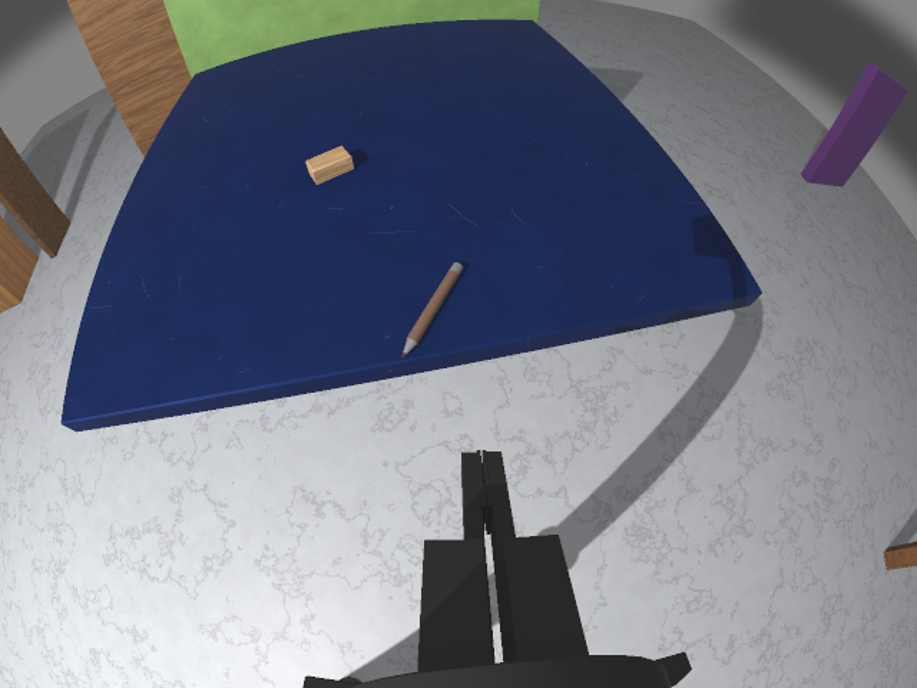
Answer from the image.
Operator: Before approaching the block, how far must I move horizontally and vertically to be lined up? In cm, please. A rough figure will do. Answer in a sentence.
Robot: To line the gripper up with the block, it should move 14 centimetres left and 12 centimetres up.
Operator: does the gripper need to shift left to line up with the pen
Robot: Yes.
Operator: Which direction and how far sideways to align the fingertips with the spot at pixel (525,318)? In cm, please. A rough figure will do. Answer in a sentence.
Robot: I need to move sideways to line up with the spot at pixel (525,318), and the move is 5 centimetres right.
Operator: Teleop check — nudging the hand 30 centimetres forward, would it still be short of the pen?
Robot: No.
Operator: How far does the spot at pixel (473,171) sit from the gripper fingertips? In cm, please. A rough figure will do. Answer in a sentence.
Robot: The separation between the fingertips and the spot at pixel (473,171) measures 37 centimetres.
Operator: Is the gripper going to be short of the block even after moving 80 centimetres in the direction it points?
Robot: No.
Operator: would 10 centimetres of forward travel leave the gripper short of the spot at pixel (469,357)
Robot: Yes.
